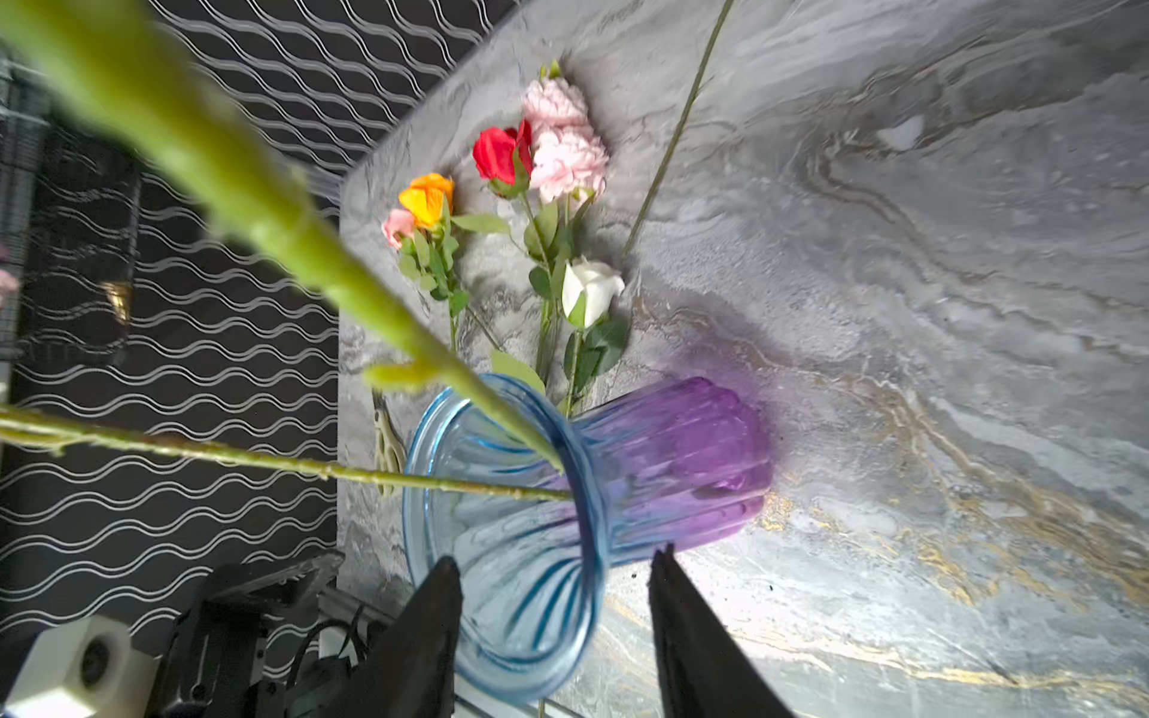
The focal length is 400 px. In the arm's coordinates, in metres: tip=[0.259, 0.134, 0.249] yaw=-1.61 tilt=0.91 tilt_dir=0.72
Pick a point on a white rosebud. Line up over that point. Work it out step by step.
White rosebud: at (592, 280)
Spot straight below the gripper: (603, 552)
Offset right in the image ~ -0.122 m
Offset up in the image ~ 0.139 m
Image right, in the arm's axes = (cos(yaw), sin(yaw)) = (cos(-1.61), sin(-1.61)) = (-0.039, -0.999)
Image up, in the arm's axes = (-sin(yaw), cos(yaw)) = (0.999, -0.039)
Move = offset right * image right + offset up * image up = -0.122 * (-0.039, -0.999) + 0.139 * (0.999, -0.039) = (0.144, 0.116) m
Target = tip + move = (0.259, 0.134) + (0.144, 0.116) = (0.403, 0.250) m
Length of the move = sqrt(0.144**2 + 0.116**2) = 0.185 m
Lined up already (within 0.02 m)? 0.185 >= 0.02, so no
